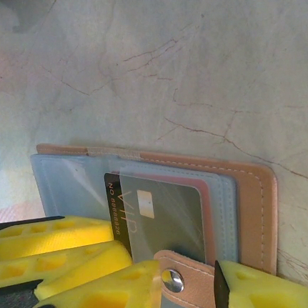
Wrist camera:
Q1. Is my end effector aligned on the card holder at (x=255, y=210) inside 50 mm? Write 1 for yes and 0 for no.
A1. 1

